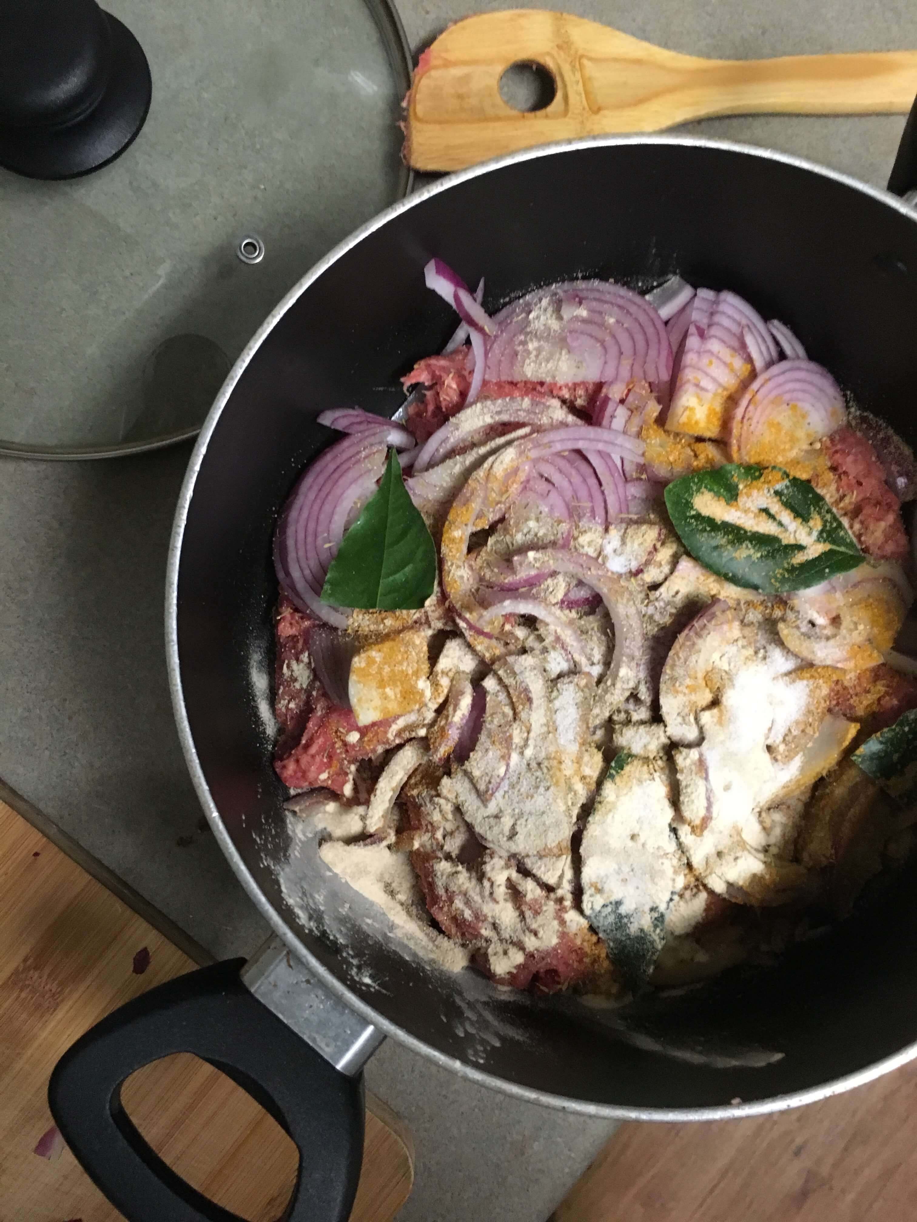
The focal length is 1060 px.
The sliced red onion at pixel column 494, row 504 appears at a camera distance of 33 centimetres.
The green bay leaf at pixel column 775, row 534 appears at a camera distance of 32 centimetres.
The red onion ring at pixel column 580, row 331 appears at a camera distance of 34 centimetres.
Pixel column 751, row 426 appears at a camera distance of 33 centimetres.
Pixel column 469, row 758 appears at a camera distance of 32 centimetres.
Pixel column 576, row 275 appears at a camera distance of 35 centimetres.
